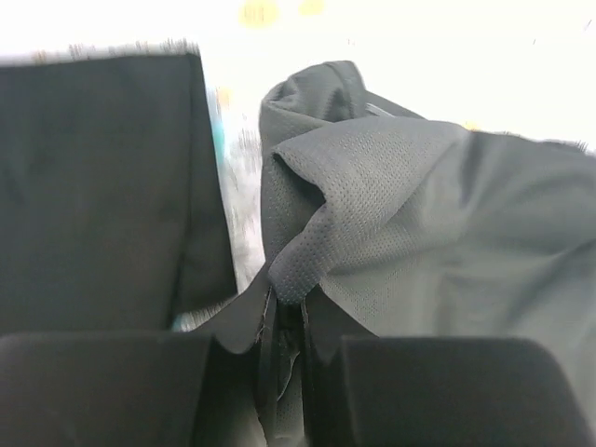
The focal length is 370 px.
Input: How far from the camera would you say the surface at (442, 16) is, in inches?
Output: 9.8 inches.
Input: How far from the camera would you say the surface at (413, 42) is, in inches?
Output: 9.8 inches.
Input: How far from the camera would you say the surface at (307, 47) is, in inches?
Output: 10.4 inches.
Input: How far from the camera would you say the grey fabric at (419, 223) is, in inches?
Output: 6.3 inches.
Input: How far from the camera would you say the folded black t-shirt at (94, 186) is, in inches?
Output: 9.1 inches.
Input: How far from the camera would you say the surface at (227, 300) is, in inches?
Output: 9.7 inches.
